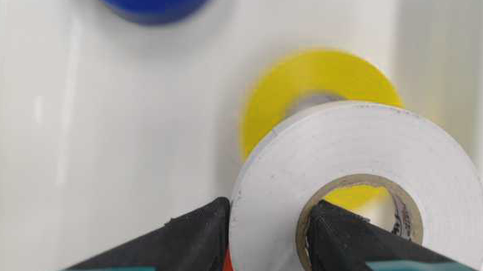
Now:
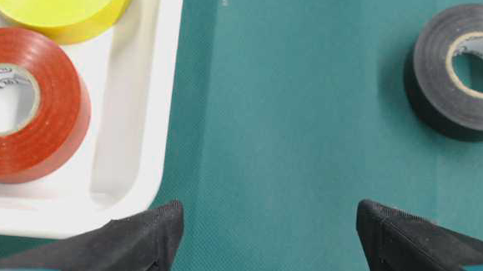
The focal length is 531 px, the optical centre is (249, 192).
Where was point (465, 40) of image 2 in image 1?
out of view
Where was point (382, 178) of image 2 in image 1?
out of view
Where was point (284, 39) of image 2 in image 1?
out of view
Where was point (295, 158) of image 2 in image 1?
out of view
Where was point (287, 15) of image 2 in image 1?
out of view
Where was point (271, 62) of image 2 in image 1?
out of view
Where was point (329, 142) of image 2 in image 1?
out of view
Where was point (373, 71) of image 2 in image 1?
out of view
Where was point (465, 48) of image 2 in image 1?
out of view
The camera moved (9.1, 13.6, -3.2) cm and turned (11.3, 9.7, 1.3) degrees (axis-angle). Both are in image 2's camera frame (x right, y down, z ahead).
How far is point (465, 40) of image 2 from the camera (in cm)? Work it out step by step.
In image 1: out of view, so can't triangulate
Depth by eye ≈ 27.3 cm
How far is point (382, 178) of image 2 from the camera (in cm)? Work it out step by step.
In image 1: out of view, so can't triangulate
Depth by eye ≈ 27.1 cm
